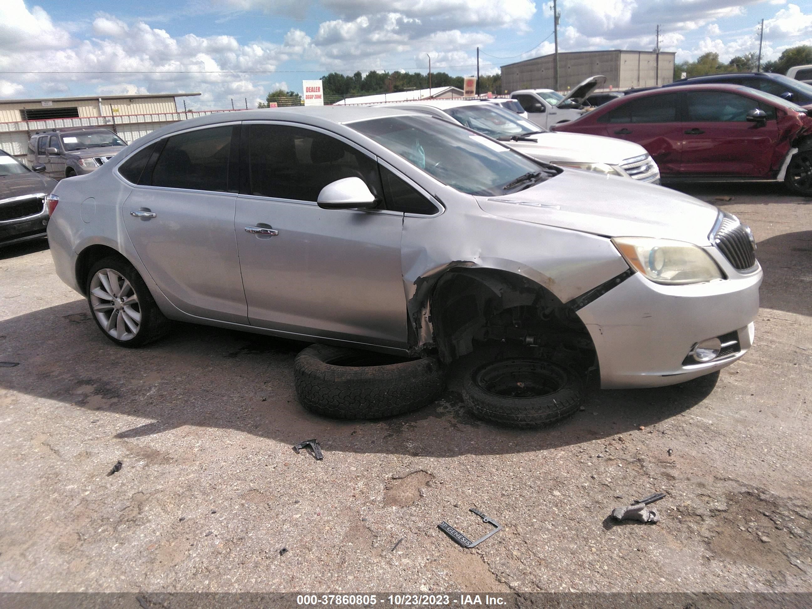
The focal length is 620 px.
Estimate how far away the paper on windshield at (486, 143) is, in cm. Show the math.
Endpoints: (472, 135), (505, 151)
Actual size: about 26.7 cm
Apparent size = sqrt((505 - 472)^2 + (151 - 135)^2) = 37 px
Distance from the camera = focal length * actual size / apparent size = 620 * 26.7 / 37 = 447.4 cm
